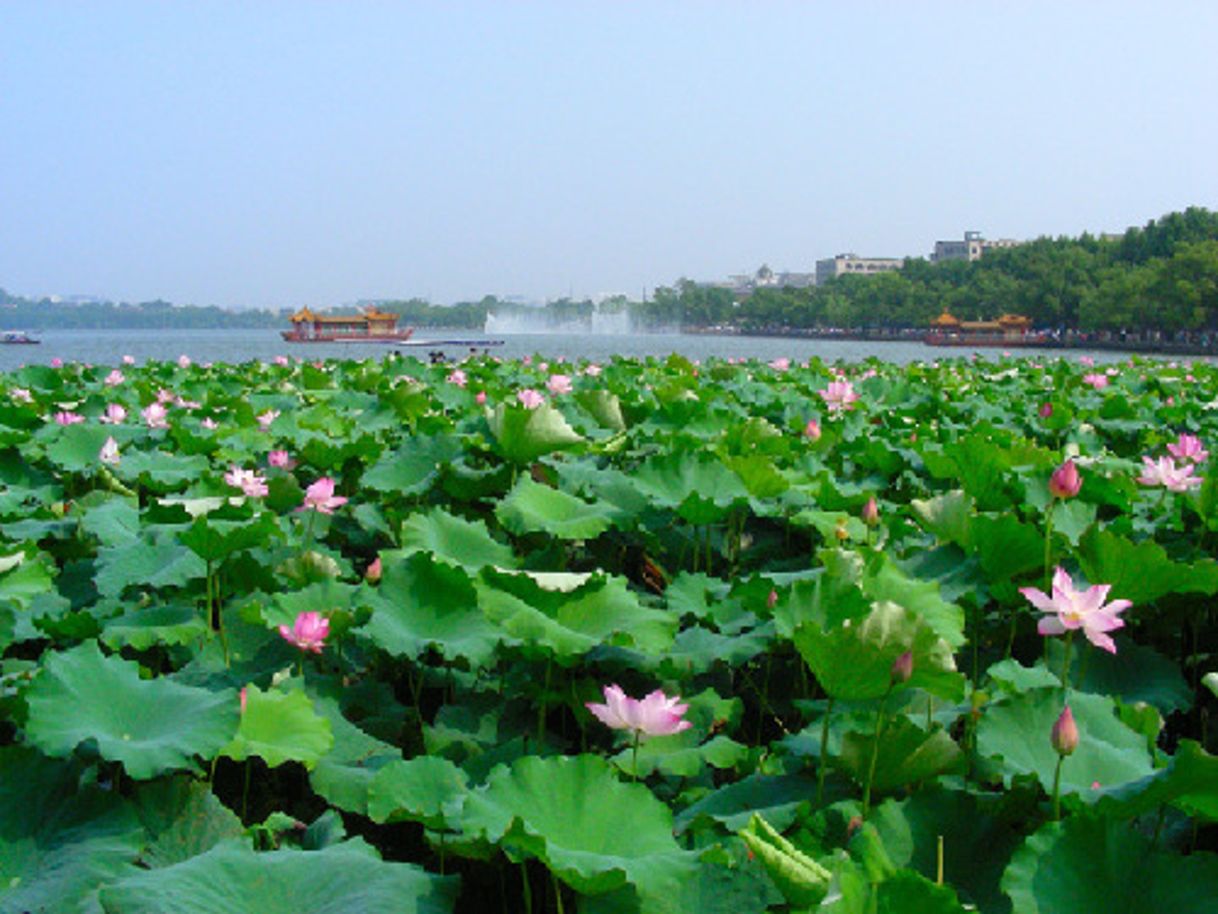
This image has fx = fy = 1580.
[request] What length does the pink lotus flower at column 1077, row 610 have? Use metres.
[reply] 0.22 metres
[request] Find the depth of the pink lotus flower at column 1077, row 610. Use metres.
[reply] 3.11 metres
